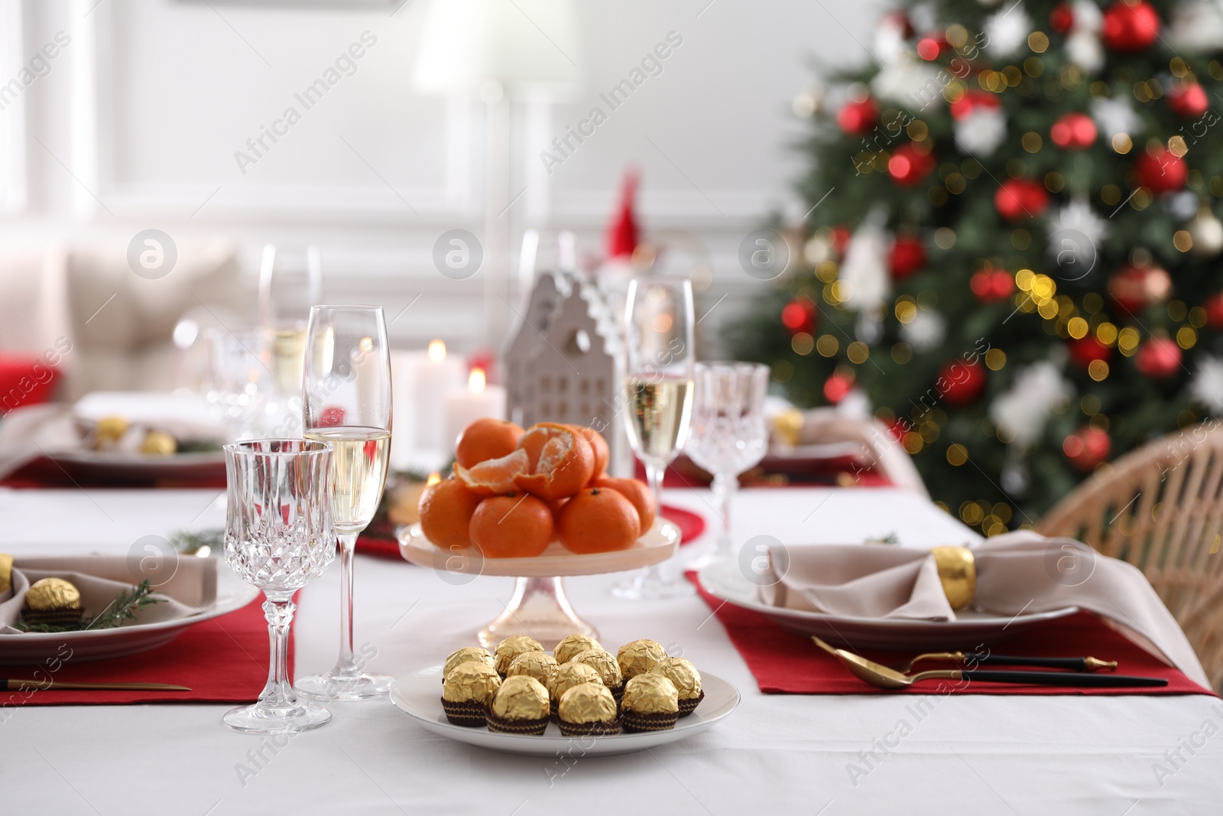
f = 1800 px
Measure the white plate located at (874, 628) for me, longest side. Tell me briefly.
The longest visible dimension of the white plate located at (874, 628) is 0.24 meters.
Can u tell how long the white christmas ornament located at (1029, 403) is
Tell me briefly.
Lengthwise, the white christmas ornament located at (1029, 403) comes in at around 0.14 meters.
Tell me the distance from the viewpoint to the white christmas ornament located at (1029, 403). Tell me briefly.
The white christmas ornament located at (1029, 403) lies at roughly 2.79 meters from the camera.
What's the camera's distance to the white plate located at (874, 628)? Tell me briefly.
The camera sees the white plate located at (874, 628) at a depth of 1.13 meters.
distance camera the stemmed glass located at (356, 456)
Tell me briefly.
In camera coordinates, the stemmed glass located at (356, 456) has a depth of 1.08 meters.
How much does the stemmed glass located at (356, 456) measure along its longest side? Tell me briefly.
Taking its longest dimension, the stemmed glass located at (356, 456) measures about 0.24 meters.
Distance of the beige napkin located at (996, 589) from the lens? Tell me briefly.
The depth of the beige napkin located at (996, 589) is 1.20 meters.
